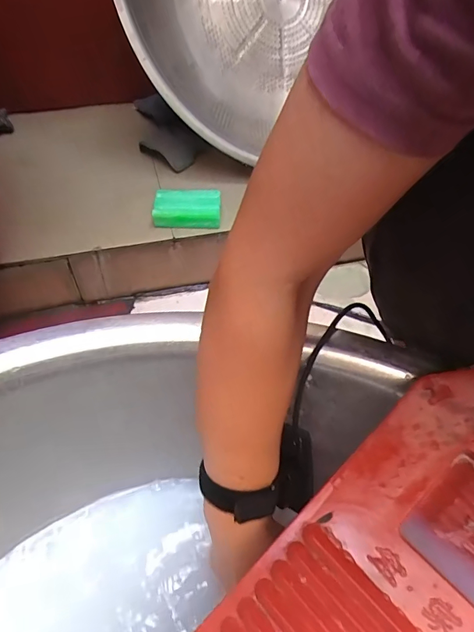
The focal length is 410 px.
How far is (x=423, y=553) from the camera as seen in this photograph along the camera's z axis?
26.9 centimetres

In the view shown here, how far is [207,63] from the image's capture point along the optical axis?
74.5cm

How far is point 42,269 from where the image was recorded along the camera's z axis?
2.000 feet

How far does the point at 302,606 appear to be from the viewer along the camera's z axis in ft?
0.869

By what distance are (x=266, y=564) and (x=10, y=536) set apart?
0.276 metres

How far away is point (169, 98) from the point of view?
2.145 feet

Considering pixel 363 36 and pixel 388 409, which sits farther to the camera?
pixel 388 409

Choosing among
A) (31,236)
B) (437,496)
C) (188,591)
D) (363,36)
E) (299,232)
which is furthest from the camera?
(31,236)

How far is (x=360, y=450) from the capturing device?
0.298 metres

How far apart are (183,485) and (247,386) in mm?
234

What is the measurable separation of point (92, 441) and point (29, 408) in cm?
7.1

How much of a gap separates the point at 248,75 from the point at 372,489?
0.761 metres

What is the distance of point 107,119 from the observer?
2.796 ft

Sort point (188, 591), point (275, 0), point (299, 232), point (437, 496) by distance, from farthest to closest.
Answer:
point (275, 0)
point (188, 591)
point (437, 496)
point (299, 232)

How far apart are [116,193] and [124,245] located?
0.182 m

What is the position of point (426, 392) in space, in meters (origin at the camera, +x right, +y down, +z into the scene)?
(0.140, 0.056, 0.304)

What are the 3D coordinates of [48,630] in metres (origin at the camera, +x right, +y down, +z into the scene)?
(-0.170, 0.284, 0.372)

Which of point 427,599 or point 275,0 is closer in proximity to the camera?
point 427,599

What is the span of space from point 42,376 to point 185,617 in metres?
0.256

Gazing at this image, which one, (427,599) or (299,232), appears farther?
(427,599)

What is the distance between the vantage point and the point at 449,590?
25.6 centimetres

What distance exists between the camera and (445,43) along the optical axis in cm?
14.4

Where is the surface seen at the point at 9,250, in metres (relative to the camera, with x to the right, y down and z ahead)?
(-0.320, -0.092, 0.580)
